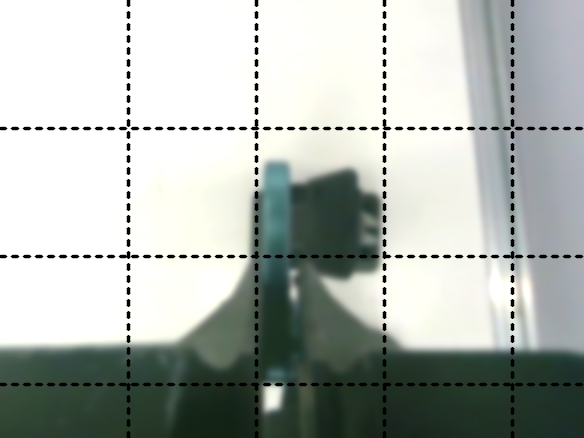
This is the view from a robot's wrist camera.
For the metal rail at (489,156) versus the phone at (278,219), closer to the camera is the phone.
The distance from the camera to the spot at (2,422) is 30 millimetres.
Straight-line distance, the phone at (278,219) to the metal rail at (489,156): 315 millimetres.
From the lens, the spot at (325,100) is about 374 millimetres away.
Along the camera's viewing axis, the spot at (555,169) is 327 millimetres out.
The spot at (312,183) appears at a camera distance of 286 millimetres.
